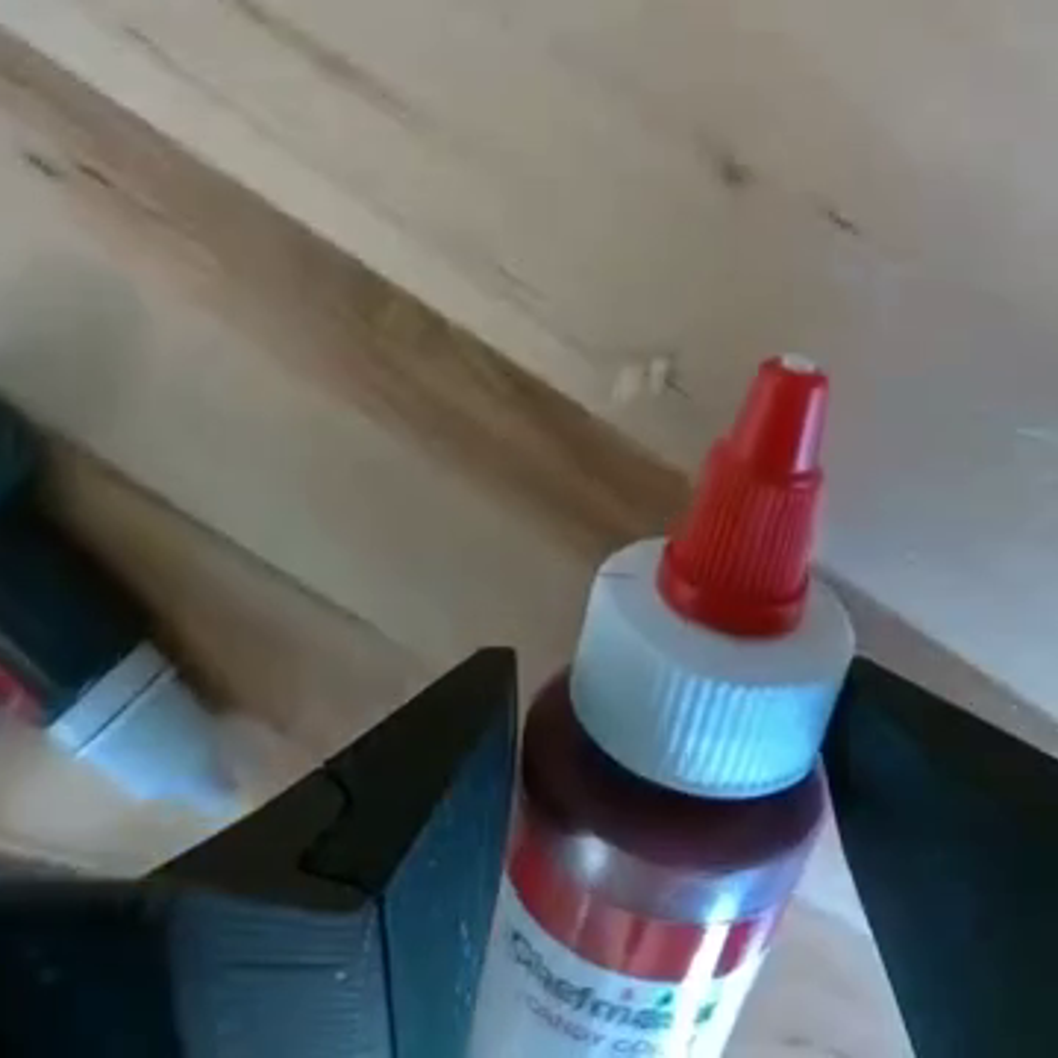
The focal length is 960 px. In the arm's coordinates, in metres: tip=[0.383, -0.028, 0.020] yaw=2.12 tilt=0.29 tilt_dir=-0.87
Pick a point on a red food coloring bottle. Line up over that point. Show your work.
Red food coloring bottle: pixel (671, 853)
Spot straight below the gripper: (688, 702)
Offset right in the image ≈ 0.003 m
Offset up in the image ≈ -0.003 m
Image right, in the arm's axes = (cos(yaw), sin(yaw)) = (cos(2.12), sin(2.12)) = (-0.522, 0.853)
Image up, in the arm's axes = (-sin(yaw), cos(yaw)) = (-0.853, -0.522)
Move = offset right × image right + offset up × image up = 0.003 × (-0.522, 0.853) + (-0.003) × (-0.853, -0.522) = (0.001, 0.004) m
Target = tip + move = (0.383, -0.028) + (0.001, 0.004) = (0.384, -0.024) m
Distance to move = √(0.001² + 0.004²) = 0.004 m
Lined up to begin with (within 0.02 m)? 0.004 < 0.02, so yes
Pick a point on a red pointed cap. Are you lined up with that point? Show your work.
Red pointed cap: pixel (756, 504)
Spot straight below the gripper: (688, 702)
Offset right in the image ≈ 0.008 m
Offset up in the image ≈ 0.028 m
Image right, in the arm's axes = (cos(yaw), sin(yaw)) = (cos(2.12), sin(2.12)) = (-0.522, 0.853)
Image up, in the arm's axes = (-sin(yaw), cos(yaw)) = (-0.853, -0.522)
Move = offset right × image right + offset up × image up = 0.008 × (-0.522, 0.853) + 0.028 × (-0.853, -0.522) = (-0.028, -0.008) m
Target = tip + move = (0.383, -0.028) + (-0.028, -0.008) = (0.355, -0.036) m
Distance to move = √((-0.028)² + (-0.008)²) = 0.029 m
Lined up (within 0.02 m)? 0.029 ≥ 0.02, so no
